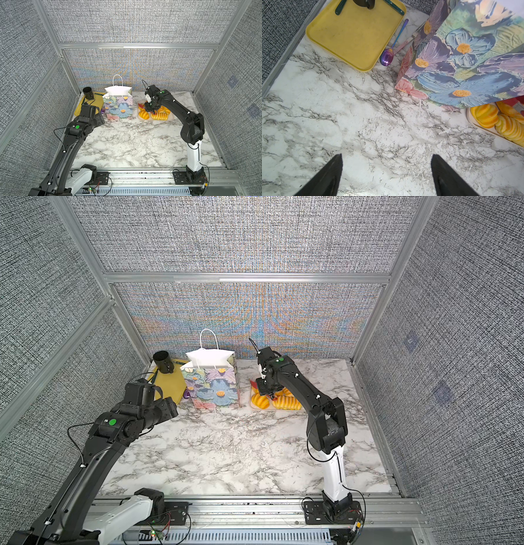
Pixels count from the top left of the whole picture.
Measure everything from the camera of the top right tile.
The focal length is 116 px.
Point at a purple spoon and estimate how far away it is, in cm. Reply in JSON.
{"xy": [386, 56], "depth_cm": 36.3}
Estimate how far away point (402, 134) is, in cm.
33.2
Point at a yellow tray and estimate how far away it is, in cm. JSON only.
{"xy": [355, 33], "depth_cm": 37.3}
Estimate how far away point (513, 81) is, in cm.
19.2
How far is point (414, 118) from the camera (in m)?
0.351
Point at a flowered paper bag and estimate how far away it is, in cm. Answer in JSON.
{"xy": [476, 60], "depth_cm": 17.8}
